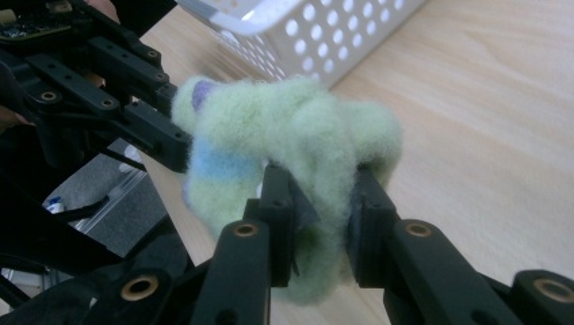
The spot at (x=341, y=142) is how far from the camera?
Estimated at 0.082 m.
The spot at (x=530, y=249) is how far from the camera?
Estimated at 0.136 m.
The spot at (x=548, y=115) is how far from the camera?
Estimated at 0.162 m.
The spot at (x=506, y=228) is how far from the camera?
Estimated at 0.144 m.
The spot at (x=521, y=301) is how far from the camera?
Estimated at 0.052 m.
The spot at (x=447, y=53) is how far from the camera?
Estimated at 0.211 m.
